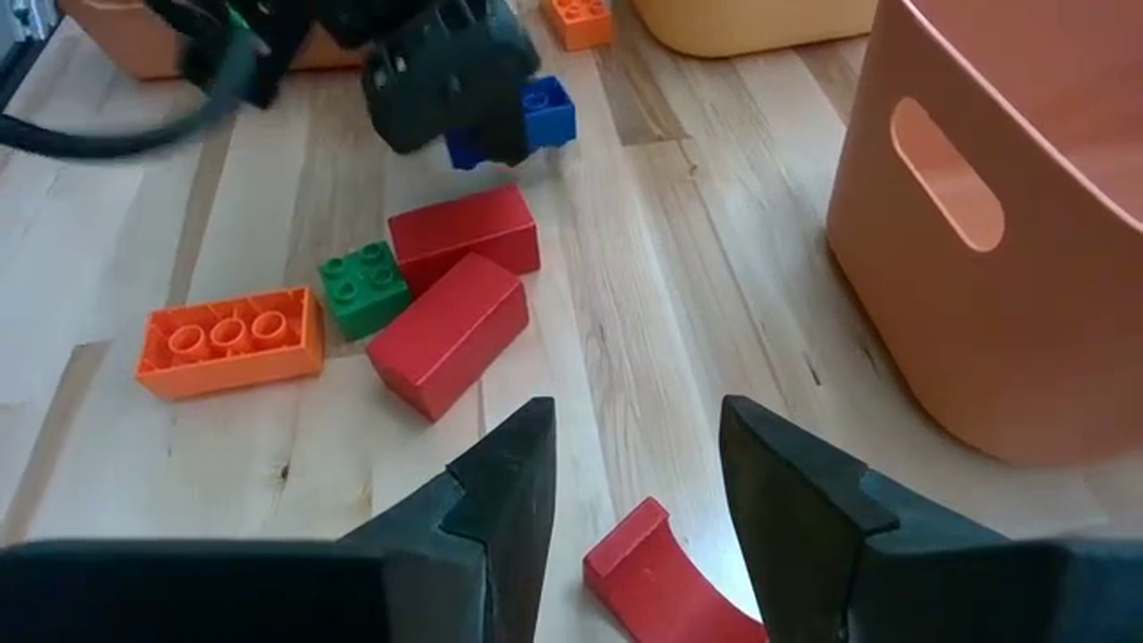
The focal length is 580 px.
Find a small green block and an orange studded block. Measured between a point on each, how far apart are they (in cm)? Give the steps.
Small green block: pixel (367, 288), depth ≈ 24.6 cm
Orange studded block: pixel (236, 342), depth ≈ 22.4 cm
Difference in the image plane ≈ 4.9 cm
Depth difference = 24.6 − 22.4 = 2.2 cm
Straight-line distance = √(difference in the image plane² + depth difference²) = √(4.9² + 2.2²) = 5.4 cm
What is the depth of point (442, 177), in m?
0.31
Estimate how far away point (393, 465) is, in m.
0.22
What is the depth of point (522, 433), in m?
0.09
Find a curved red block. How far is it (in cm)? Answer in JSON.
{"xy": [645, 579], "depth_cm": 18.3}
